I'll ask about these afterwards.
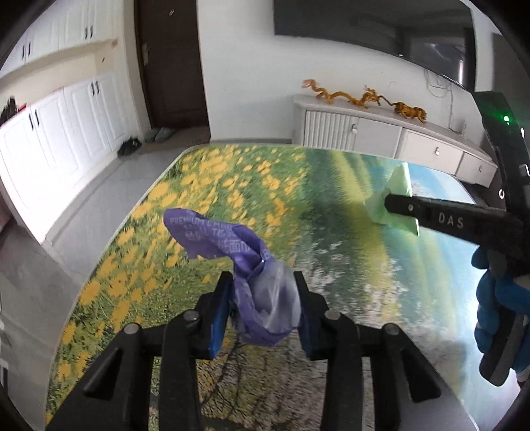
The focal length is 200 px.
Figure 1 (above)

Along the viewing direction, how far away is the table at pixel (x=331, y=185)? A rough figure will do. 26 cm
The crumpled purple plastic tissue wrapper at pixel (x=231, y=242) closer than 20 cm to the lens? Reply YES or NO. YES
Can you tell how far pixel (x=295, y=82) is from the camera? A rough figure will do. 103 cm
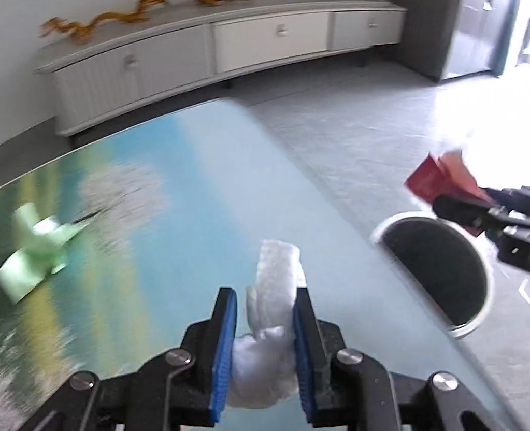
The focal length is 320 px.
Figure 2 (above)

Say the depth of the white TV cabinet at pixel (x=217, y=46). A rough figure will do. 110 cm
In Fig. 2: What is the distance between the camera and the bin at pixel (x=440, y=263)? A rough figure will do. 58 cm
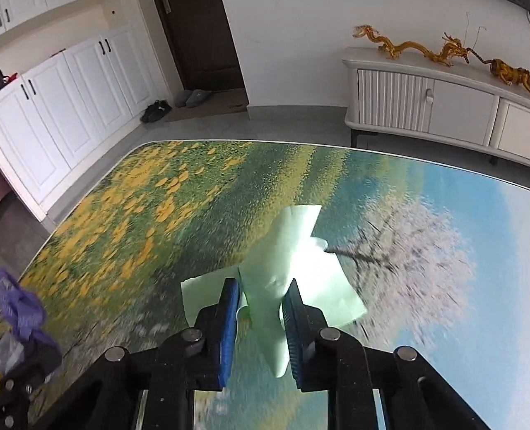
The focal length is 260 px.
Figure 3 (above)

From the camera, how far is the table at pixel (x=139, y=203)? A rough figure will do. 26 cm
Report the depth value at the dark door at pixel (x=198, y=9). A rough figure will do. 152 cm
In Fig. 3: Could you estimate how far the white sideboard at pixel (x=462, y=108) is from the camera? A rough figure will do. 67 cm
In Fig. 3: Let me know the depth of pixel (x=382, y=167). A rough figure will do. 22 cm
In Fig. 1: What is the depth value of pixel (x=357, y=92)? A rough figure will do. 99 cm
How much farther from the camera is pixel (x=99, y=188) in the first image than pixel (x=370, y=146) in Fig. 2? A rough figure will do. 18 cm
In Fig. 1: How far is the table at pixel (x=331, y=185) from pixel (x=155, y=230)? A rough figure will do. 23 cm
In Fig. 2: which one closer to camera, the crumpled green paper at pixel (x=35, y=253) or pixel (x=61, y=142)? The crumpled green paper at pixel (x=35, y=253)
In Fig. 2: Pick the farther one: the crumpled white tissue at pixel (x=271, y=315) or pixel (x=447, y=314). Pixel (x=447, y=314)
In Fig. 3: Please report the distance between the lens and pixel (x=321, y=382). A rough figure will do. 6 cm
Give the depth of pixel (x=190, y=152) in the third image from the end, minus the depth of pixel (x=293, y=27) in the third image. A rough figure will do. -61 cm
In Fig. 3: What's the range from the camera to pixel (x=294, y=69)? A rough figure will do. 114 cm
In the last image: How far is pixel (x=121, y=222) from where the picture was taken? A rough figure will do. 24 cm
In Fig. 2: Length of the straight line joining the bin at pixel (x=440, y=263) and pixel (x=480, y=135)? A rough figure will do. 106 cm
